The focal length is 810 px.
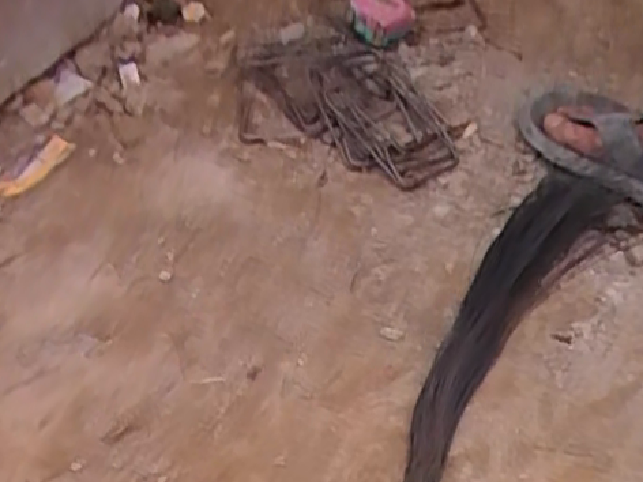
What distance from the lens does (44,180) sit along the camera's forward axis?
0.89 metres

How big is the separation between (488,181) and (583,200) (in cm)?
11.8

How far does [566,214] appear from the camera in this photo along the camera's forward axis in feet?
2.73

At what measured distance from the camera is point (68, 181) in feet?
2.87

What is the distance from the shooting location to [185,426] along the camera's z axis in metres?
0.66

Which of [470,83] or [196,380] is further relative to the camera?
[470,83]

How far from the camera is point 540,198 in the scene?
2.910 ft

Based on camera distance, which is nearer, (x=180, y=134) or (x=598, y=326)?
(x=598, y=326)

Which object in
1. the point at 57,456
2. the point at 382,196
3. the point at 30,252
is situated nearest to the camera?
the point at 57,456

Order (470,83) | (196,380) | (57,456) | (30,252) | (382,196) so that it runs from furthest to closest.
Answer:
(470,83), (382,196), (30,252), (196,380), (57,456)

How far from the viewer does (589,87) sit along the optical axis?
3.531ft

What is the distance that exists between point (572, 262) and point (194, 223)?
0.39 metres

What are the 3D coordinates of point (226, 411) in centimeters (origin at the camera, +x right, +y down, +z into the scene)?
(-7.8, 14.1, 67.3)

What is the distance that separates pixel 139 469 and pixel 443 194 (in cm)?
44.9

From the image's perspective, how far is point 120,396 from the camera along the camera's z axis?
2.186 ft

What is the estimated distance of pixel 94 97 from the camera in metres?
1.01

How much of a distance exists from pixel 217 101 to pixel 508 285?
0.45m

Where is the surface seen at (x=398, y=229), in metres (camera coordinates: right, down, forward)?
(0.079, -0.012, 0.836)

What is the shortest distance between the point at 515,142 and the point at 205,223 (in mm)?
400

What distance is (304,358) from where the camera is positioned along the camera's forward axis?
0.71m

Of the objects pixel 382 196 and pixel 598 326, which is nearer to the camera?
pixel 598 326

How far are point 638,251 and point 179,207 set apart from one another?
47.5cm

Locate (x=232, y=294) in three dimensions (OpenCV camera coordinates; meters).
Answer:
(-0.083, 0.050, 0.757)
